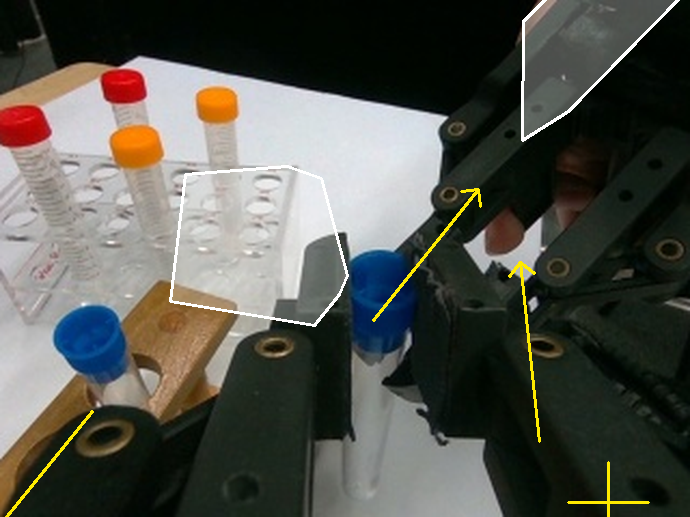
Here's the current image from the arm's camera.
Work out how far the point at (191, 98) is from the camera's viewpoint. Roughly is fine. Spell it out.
twenty inches

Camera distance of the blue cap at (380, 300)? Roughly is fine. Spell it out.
four inches

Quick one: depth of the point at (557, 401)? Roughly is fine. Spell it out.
two inches

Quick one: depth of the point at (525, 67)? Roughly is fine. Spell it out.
five inches

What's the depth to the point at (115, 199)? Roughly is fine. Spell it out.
ten inches

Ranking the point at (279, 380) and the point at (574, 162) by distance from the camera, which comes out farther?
the point at (574, 162)

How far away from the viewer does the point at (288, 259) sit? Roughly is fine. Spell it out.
ten inches

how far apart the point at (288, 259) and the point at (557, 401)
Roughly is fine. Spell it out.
eight inches

